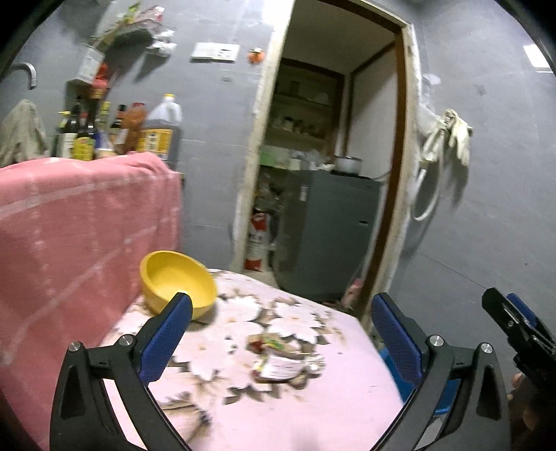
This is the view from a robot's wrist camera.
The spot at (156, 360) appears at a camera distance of 64 mm.
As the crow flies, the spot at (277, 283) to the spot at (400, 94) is 1495 mm.
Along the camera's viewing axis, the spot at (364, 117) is 1507 mm out.
